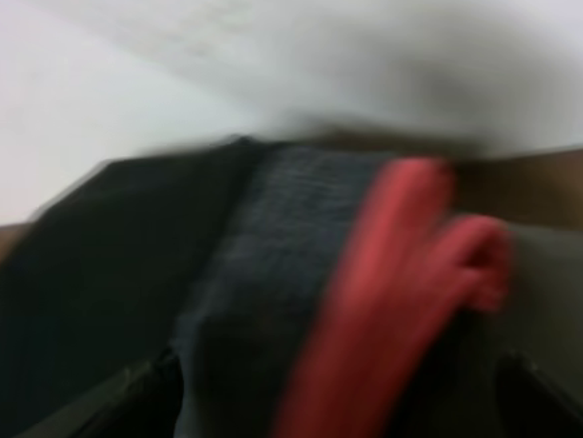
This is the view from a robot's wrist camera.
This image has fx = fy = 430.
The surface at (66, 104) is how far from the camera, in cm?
Roughly 26.1 cm.
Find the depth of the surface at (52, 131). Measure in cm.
Estimated at 29.0 cm.
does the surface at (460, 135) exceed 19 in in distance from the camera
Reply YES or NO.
NO
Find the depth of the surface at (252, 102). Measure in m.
About 0.235 m from the camera.
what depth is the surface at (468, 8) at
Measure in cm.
I'd say 16.3 cm.
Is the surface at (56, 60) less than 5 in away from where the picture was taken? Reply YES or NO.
NO
